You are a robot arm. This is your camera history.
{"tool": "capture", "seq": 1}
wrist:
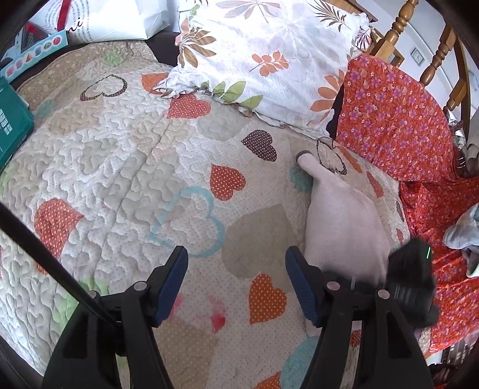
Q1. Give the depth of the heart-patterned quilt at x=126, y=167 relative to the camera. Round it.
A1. about 21 cm

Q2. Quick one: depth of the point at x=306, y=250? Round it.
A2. about 23 cm

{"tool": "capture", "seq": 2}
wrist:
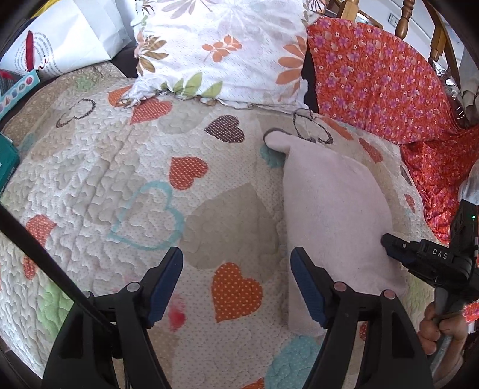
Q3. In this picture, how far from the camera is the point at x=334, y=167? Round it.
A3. about 24 cm

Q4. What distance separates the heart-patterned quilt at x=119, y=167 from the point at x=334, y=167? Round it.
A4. about 31 cm

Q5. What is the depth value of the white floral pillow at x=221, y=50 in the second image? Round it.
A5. about 28 cm

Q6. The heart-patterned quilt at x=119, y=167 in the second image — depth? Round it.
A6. about 23 cm

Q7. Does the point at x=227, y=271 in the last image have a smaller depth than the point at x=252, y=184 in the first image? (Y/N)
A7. Y

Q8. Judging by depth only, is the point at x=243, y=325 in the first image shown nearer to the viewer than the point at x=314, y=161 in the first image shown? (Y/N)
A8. Y

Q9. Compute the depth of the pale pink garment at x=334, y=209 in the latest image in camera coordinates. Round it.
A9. about 18 cm

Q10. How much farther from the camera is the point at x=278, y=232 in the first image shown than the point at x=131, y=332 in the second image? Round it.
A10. 21 cm

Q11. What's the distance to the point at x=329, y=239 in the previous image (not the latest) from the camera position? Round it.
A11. about 21 cm

